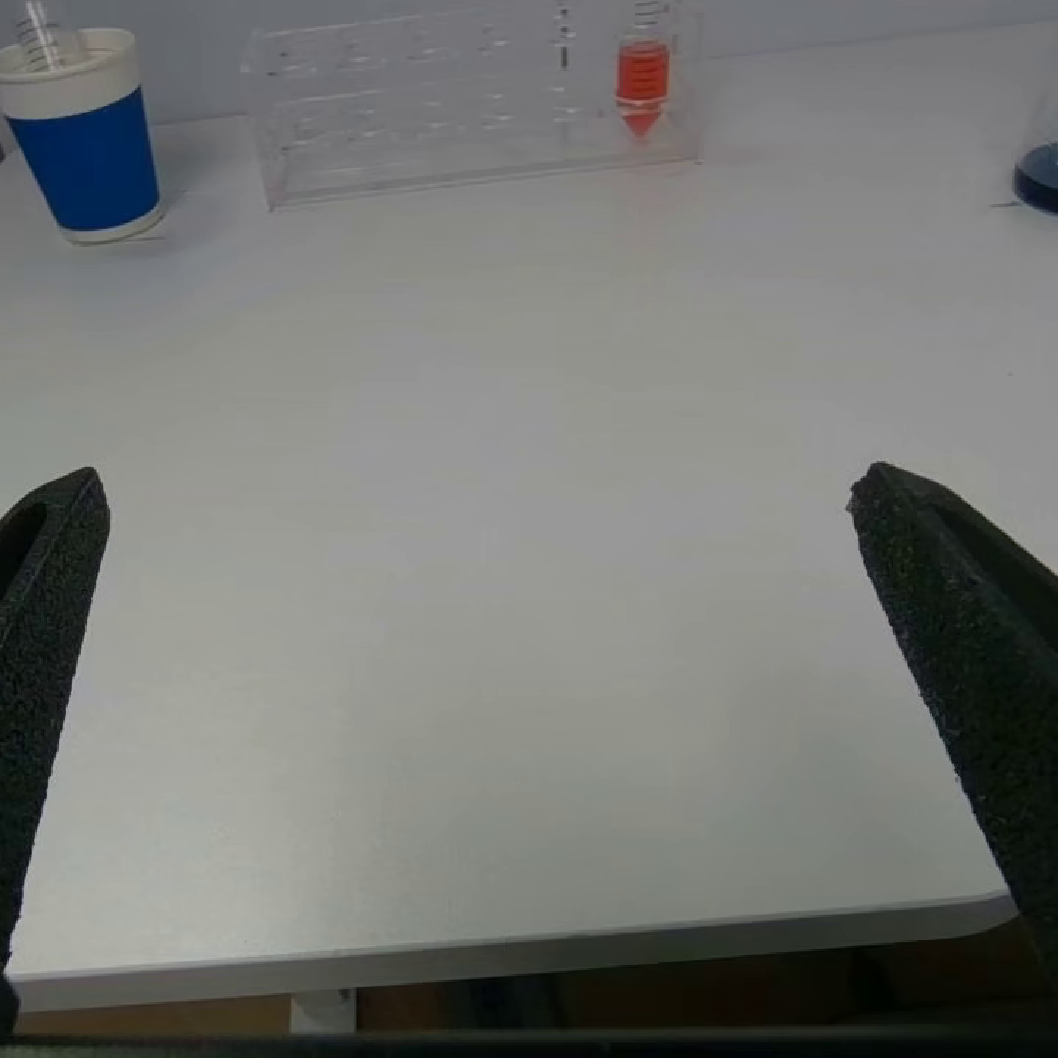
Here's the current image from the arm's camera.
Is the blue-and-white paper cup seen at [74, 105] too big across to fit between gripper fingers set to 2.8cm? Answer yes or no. Yes
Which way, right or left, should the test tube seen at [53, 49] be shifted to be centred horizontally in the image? Right
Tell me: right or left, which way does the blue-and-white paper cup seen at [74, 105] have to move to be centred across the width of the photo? Right
